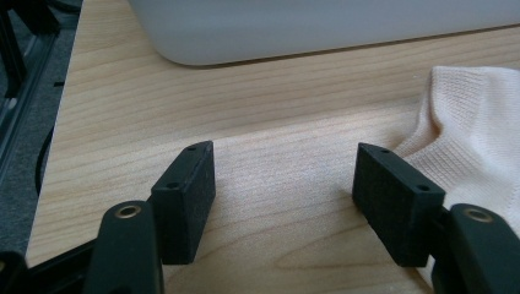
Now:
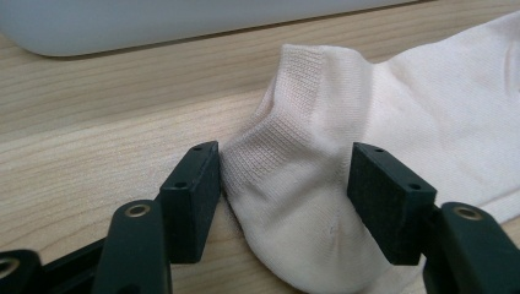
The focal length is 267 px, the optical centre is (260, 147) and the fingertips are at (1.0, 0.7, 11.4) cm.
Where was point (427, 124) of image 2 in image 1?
out of view
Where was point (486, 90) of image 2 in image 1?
out of view
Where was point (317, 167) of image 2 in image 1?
[486, 193]
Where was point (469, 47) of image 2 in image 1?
out of view
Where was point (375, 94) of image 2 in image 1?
out of view
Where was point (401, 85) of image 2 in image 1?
out of view
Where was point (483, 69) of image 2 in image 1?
out of view
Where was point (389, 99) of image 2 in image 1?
out of view
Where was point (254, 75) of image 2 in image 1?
[383, 92]
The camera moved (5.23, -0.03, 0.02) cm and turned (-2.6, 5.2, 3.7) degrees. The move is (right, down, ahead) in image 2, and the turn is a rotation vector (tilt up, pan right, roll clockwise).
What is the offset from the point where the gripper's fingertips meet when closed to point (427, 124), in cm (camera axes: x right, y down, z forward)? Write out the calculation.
Match in image 1: out of view, so can't triangulate
Depth ≈ 12.3 cm
Right of the camera = (x − centre x) × depth ÷ focal length = (427 − 260) × 12.3 ÷ 267 = 7.7 cm
Down from the camera = (y − centre y) × depth ÷ focal length = (124 − 147) × 12.3 ÷ 267 = -1.1 cm
Offset = (right, down, depth) − fingertips = (7.7, -1.1, 12.3) − (1.0, 0.7, 11.4) = (6.7, -1.8, 0.9) cm
Between the fingers? no
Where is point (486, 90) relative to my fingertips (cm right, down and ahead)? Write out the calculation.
Match in image 1: out of view, so can't triangulate
Depth ≈ 13.6 cm
Right of the camera = (x − centre x) × depth ÷ focal length = (486 − 260) × 13.6 ÷ 267 = 11.5 cm
Down from the camera = (y − centre y) × depth ÷ focal length = (90 − 147) × 13.6 ÷ 267 = -2.9 cm
Offset = (right, down, depth) − fingertips = (11.5, -2.9, 13.6) − (1.0, 0.7, 11.4) = (10.5, -3.6, 2.2) cm
Between the fingers? no
